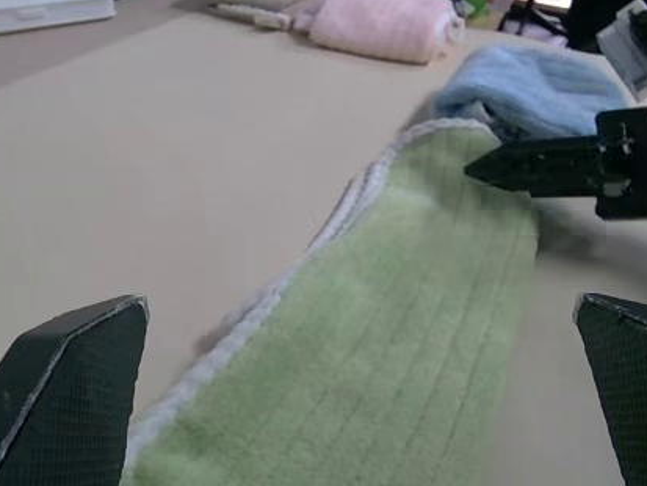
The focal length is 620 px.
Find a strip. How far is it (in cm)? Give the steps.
Pixel: (353, 419)
Edge pixels: (202, 357), (483, 440)
Span in pixels = √((483 - 202)² + (440 - 357)²) = 293 px
Actual span ≈ 11.0 cm
Depth = focal length × actual span / span in pixels = 620 × 11.0 / 293 = 23.3 cm
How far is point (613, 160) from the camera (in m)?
0.323
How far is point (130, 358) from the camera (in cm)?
9.5
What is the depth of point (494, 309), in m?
0.297
